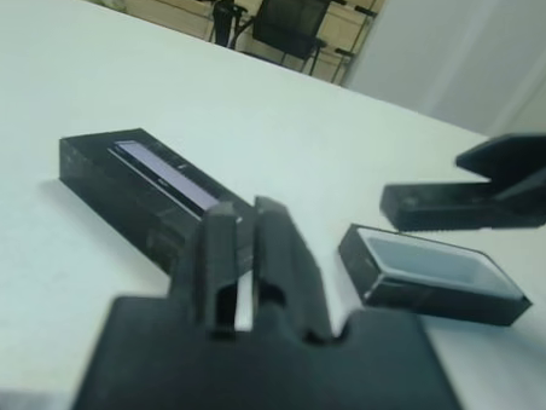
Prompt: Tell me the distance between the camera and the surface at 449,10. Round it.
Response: 2.6 m

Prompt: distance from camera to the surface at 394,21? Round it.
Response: 2.7 m

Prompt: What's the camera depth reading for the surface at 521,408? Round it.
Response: 0.2 m

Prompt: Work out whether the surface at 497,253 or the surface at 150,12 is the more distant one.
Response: The surface at 150,12

